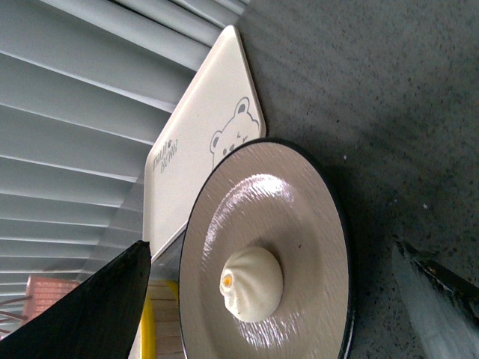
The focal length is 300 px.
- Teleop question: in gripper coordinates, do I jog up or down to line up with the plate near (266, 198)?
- Down
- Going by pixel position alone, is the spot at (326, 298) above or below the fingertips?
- Below
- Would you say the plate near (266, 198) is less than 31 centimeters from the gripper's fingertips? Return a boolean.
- True
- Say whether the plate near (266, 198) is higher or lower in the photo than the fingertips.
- Higher
